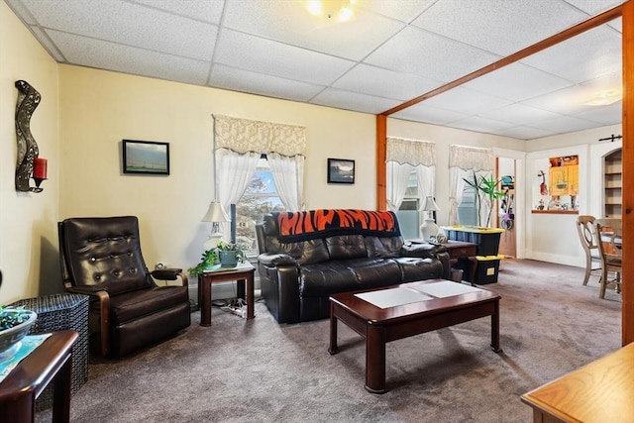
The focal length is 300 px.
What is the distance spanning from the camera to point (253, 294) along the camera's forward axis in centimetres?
303

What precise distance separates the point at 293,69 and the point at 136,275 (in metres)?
2.51

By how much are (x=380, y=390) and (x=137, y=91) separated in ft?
11.9

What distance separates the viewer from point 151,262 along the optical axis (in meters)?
3.36

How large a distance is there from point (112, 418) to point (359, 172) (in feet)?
12.6

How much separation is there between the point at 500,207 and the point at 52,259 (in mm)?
7493

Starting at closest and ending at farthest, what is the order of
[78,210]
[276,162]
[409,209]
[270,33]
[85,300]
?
[85,300] < [270,33] < [78,210] < [276,162] < [409,209]

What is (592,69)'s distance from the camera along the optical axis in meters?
3.12

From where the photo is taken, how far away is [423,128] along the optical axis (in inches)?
203

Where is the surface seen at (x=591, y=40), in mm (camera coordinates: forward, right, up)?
(2578, 2351, 1466)

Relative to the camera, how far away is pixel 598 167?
5246 mm

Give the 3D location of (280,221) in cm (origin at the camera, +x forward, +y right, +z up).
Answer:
(361, -43, -12)

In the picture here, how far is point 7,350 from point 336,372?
169cm

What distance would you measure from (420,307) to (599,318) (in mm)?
2319

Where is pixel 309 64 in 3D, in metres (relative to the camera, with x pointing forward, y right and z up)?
(3.00, -0.07, 1.46)

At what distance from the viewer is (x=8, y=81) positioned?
2100 millimetres

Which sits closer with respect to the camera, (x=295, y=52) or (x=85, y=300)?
(x=85, y=300)

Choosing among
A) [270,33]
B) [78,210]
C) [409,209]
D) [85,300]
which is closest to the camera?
[85,300]

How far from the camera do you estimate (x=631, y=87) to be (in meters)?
2.09

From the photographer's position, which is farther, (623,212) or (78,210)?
(78,210)

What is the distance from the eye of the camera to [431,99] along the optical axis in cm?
403

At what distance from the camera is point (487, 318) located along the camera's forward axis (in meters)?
2.93

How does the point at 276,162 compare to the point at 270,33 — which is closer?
the point at 270,33
